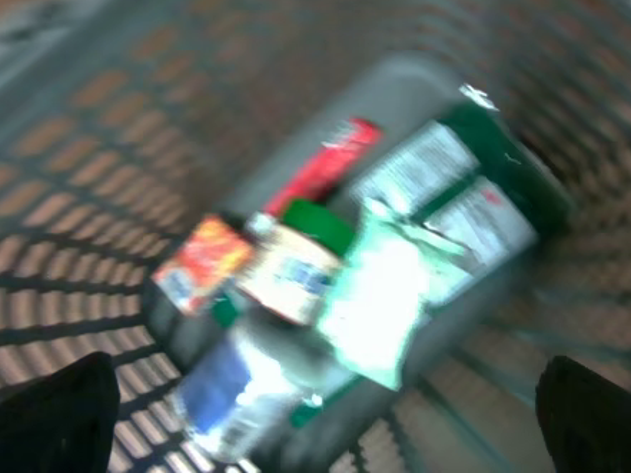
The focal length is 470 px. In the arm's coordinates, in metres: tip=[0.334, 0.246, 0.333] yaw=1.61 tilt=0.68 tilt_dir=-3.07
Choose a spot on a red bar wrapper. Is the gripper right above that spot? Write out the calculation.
Red bar wrapper: at (344, 149)
Spot straight below the gripper: (336, 337)
Error right in the picture ≈ 0.005 m
Error up in the picture ≈ 0.168 m
Picture right, in the arm's axes = (cos(yaw), sin(yaw)) = (cos(1.61), sin(1.61)) = (-0.039, 0.999)
Picture up, in the arm's axes = (-sin(yaw), cos(yaw)) = (-0.999, -0.039)
Move = error right * picture right + error up * picture up = 0.005 * (-0.039, 0.999) + 0.168 * (-0.999, -0.039) = (-0.168, -0.002) m
New position = tip + move = (0.334, 0.246) + (-0.168, -0.002) = (0.166, 0.244) m
Length of the move = sqrt((-0.168)^2 + (-0.002)^2) = 0.168 m
Lined up (within 0.02 m)? 0.168 >= 0.02, so no
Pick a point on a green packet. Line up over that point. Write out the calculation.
Green packet: at (401, 259)
Spot straight below the gripper: (336, 337)
Error right in the picture ≈ 0.052 m
Error up in the picture ≈ 0.063 m
Picture right, in the arm's axes = (cos(yaw), sin(yaw)) = (cos(1.61), sin(1.61)) = (-0.039, 0.999)
Picture up, in the arm's axes = (-sin(yaw), cos(yaw)) = (-0.999, -0.039)
Move = error right * picture right + error up * picture up = 0.052 * (-0.039, 0.999) + 0.063 * (-0.999, -0.039) = (-0.065, 0.049) m
New position = tip + move = (0.334, 0.246) + (-0.065, 0.049) = (0.269, 0.295) m
Length of the move = sqrt((-0.065)^2 + 0.049^2) = 0.081 m
Already lined up (within 0.02 m)? 0.081 >= 0.02, so no
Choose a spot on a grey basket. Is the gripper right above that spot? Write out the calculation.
Grey basket: at (120, 116)
Spot straight below the gripper: (336, 337)
Error right in the picture ≈ -0.119 m
Error up in the picture ≈ 0.122 m
Picture right, in the arm's axes = (cos(yaw), sin(yaw)) = (cos(1.61), sin(1.61)) = (-0.039, 0.999)
Picture up, in the arm's axes = (-sin(yaw), cos(yaw)) = (-0.999, -0.039)
Move = error right * picture right + error up * picture up = -0.119 * (-0.039, 0.999) + 0.122 * (-0.999, -0.039) = (-0.117, -0.124) m
New position = tip + move = (0.334, 0.246) + (-0.117, -0.124) = (0.217, 0.122) m
Length of the move = sqrt((-0.117)^2 + (-0.124)^2) = 0.170 m
Lined up (within 0.02 m)? 0.170 >= 0.02, so no
